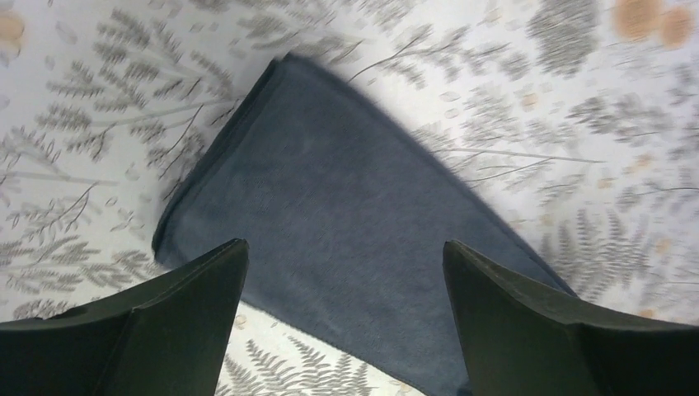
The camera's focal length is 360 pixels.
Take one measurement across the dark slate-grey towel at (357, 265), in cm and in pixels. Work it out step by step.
Actual size ≈ 16.0 cm
Edges: (308, 333), (435, 159)
Size in pixels = √((435 - 308)² + (333 - 159)²) = 215 px
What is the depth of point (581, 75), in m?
0.264
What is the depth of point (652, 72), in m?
0.280
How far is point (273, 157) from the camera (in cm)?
22.4
